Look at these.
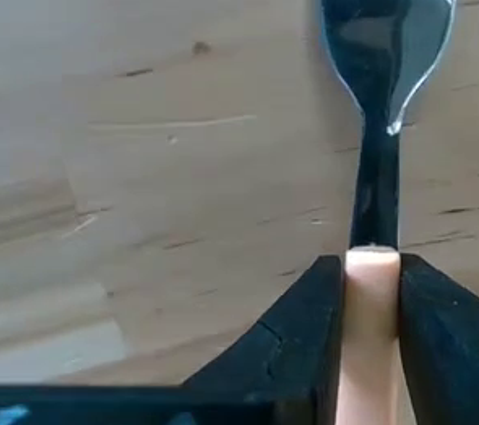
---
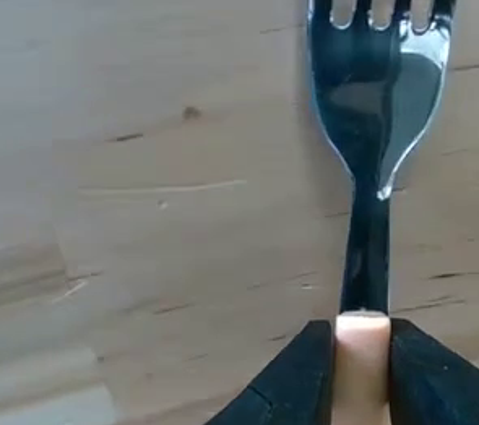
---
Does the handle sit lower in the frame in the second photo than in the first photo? Yes
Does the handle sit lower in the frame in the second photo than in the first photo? Yes
